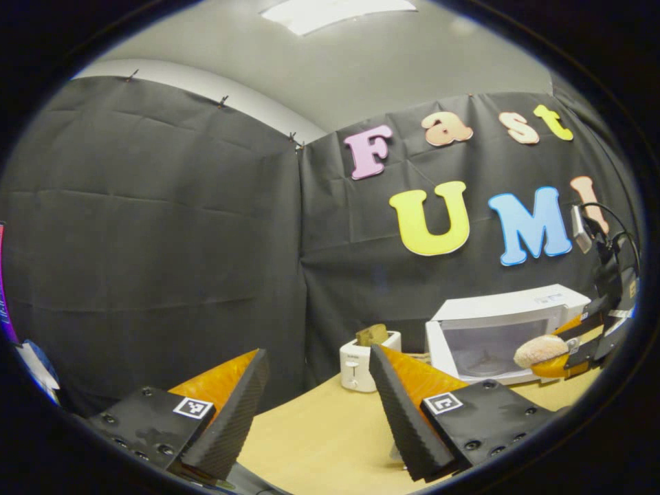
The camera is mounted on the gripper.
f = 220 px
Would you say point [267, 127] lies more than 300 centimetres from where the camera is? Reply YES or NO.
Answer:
NO
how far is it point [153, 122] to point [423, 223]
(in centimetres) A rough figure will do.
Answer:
133
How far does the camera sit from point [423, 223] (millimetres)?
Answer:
885
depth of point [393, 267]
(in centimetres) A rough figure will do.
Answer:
91
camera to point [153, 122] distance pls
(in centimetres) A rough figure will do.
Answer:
59
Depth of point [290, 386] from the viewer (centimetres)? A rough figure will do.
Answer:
85
